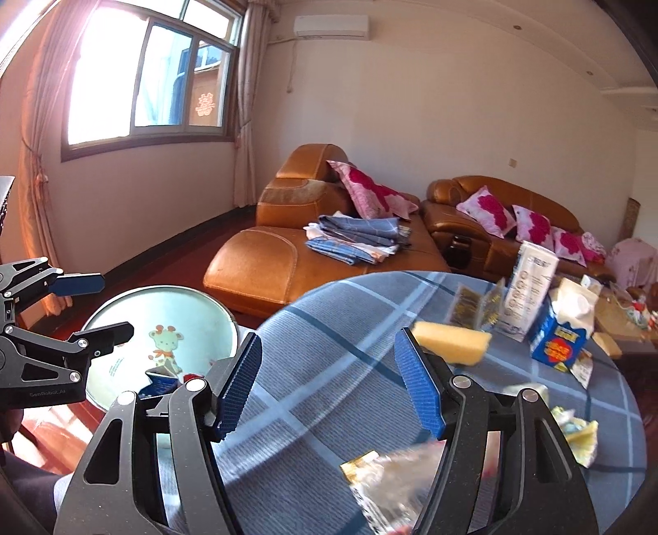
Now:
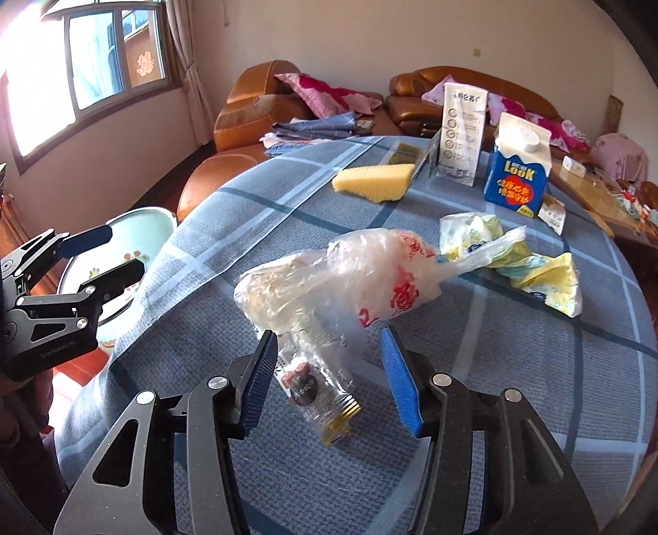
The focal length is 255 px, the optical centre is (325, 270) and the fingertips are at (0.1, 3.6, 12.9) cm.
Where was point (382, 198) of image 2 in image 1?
[455, 361]
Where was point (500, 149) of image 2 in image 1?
[557, 316]
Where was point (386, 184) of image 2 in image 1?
[465, 351]
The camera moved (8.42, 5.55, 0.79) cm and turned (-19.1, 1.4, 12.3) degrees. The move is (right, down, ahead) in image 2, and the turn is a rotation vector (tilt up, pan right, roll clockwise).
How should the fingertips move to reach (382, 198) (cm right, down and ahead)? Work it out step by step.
Same point in image 1: (455, 361)
Lens distortion: too large to triangulate
Depth ≈ 23.8 cm
Right of the camera ≈ 5.6 cm
Down from the camera ≈ -7.0 cm
Offset = (right, down, depth) − fingertips = (5.6, -7.0, 23.8) − (0.1, 3.6, 12.9) = (5.5, -10.6, 10.9) cm
Is that point where the fingertips would close? no
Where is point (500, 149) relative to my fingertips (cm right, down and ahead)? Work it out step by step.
Same point in image 1: (557, 316)
Lens distortion: too large to triangulate
Depth ≈ 20.3 cm
Right of the camera ≈ 18.9 cm
Down from the camera ≈ -13.0 cm
Offset = (right, down, depth) − fingertips = (18.9, -13.0, 20.3) − (0.1, 3.6, 12.9) = (18.8, -16.6, 7.4) cm
Is that point where the fingertips would close? no
